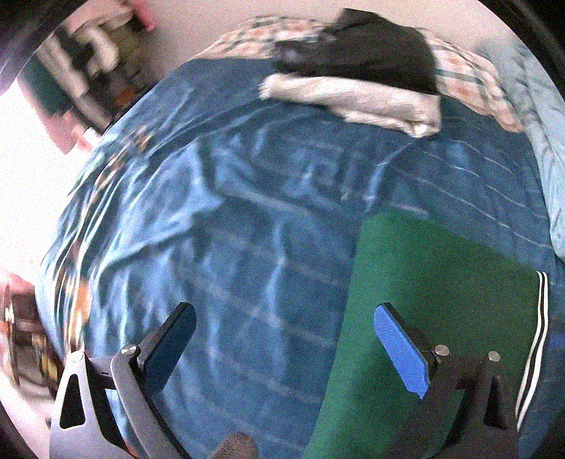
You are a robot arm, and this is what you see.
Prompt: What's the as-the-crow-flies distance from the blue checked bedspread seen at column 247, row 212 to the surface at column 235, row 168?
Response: About 7.8 centimeters

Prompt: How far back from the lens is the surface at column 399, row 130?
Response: About 29.9 centimeters

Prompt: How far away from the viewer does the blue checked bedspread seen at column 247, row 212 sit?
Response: About 26.5 centimeters

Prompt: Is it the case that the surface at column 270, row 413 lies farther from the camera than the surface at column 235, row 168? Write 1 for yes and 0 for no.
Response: 0

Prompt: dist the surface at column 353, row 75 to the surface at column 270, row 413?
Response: About 48.0 centimeters

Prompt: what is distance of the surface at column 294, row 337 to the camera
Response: About 20.4 centimeters

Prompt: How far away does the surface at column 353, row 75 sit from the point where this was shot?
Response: About 26.8 centimeters

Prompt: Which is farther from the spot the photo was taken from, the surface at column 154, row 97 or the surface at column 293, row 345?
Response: The surface at column 154, row 97

